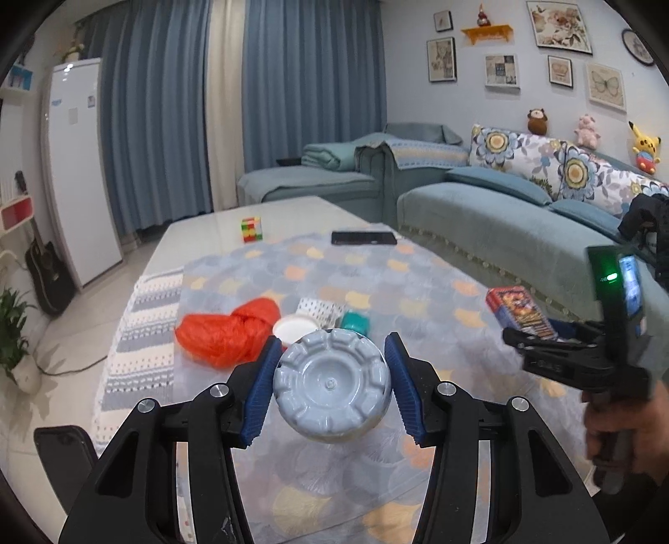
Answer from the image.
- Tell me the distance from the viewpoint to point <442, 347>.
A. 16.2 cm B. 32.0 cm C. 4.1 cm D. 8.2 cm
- B
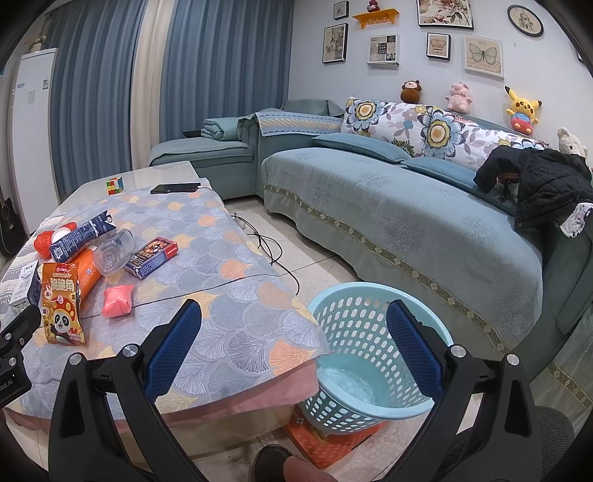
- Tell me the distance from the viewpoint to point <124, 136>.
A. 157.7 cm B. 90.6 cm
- A
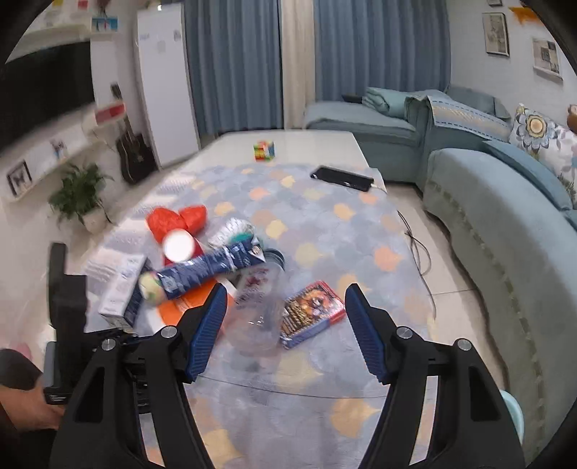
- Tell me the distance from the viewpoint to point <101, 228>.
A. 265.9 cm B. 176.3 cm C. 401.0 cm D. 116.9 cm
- D
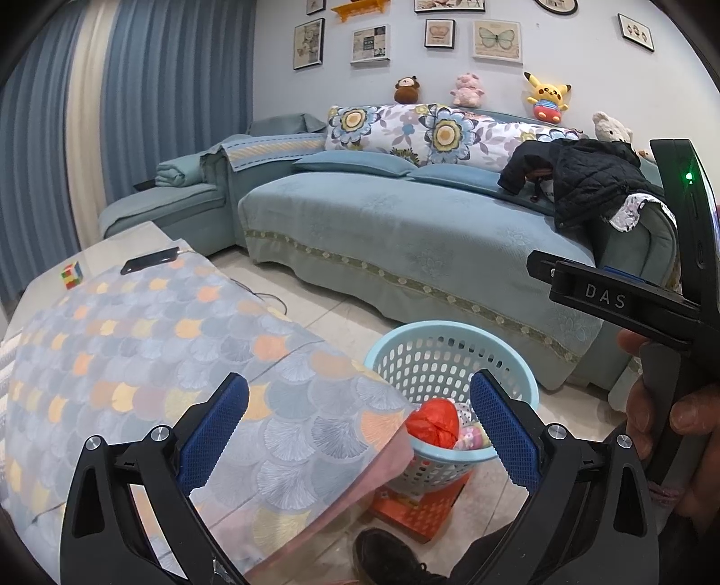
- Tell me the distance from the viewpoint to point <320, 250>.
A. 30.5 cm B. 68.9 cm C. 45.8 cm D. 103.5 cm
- D
